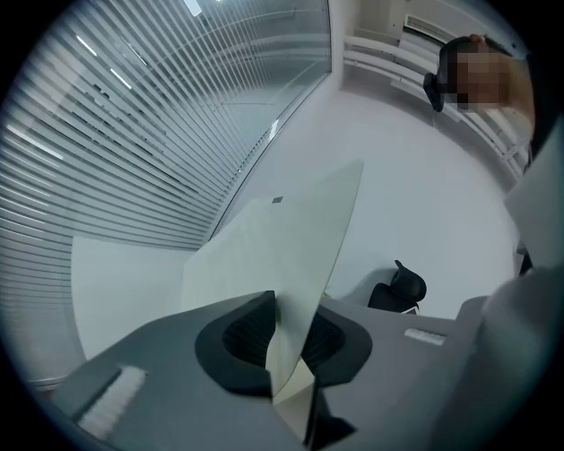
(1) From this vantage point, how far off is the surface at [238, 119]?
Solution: About 45 cm.
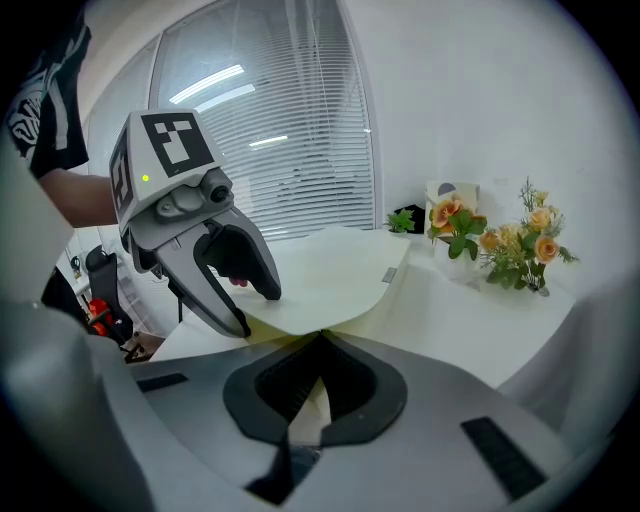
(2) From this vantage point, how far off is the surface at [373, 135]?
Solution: About 47 cm.
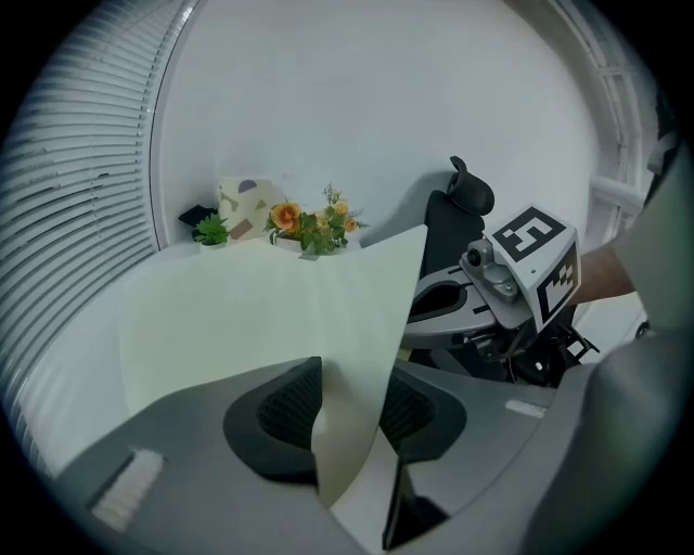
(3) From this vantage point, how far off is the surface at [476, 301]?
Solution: About 13 cm.
